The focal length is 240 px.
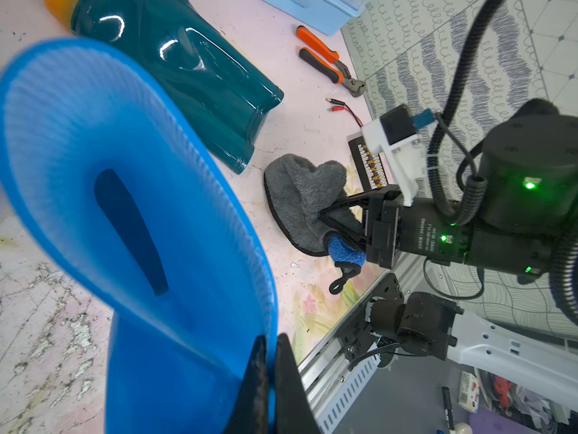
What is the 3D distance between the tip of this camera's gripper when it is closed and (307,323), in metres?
0.35

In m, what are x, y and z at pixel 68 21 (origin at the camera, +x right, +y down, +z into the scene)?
(-0.240, -0.199, 0.242)

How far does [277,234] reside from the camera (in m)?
0.40

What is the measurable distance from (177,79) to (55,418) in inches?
14.83

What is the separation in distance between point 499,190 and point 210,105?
12.86 inches

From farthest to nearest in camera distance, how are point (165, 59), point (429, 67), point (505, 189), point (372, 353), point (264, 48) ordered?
point (429, 67)
point (372, 353)
point (264, 48)
point (165, 59)
point (505, 189)

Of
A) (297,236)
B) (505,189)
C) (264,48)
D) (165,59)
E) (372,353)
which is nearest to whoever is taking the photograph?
(505,189)

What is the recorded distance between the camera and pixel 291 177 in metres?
0.33

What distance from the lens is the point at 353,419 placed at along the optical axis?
0.46m

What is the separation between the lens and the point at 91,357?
0.25 metres

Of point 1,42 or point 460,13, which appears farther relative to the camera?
point 460,13

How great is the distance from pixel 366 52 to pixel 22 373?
78.3cm

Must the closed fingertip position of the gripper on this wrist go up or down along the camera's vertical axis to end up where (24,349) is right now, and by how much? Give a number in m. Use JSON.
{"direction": "down", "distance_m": 0.074}

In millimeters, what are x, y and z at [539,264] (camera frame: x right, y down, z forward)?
(201, 36, 212)

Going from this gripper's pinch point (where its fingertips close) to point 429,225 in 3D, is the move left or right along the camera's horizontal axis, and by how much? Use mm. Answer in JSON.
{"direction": "right", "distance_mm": 145}

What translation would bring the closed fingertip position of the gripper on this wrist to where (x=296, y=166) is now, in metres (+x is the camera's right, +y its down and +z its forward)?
(0.016, -0.112, 0.231)

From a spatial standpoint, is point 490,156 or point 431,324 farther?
point 431,324

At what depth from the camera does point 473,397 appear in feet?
2.10

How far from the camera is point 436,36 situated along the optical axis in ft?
1.65

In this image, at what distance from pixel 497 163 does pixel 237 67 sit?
1.057 feet

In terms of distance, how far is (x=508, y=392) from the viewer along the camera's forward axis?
69.8cm

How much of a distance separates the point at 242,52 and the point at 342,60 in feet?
0.86

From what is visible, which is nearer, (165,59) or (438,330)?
(165,59)

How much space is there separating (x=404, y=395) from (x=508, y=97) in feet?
1.93

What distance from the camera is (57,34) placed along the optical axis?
258 millimetres

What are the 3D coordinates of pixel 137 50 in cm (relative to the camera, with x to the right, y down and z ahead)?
(-18.0, -18.4, 27.1)

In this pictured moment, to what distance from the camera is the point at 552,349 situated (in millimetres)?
326
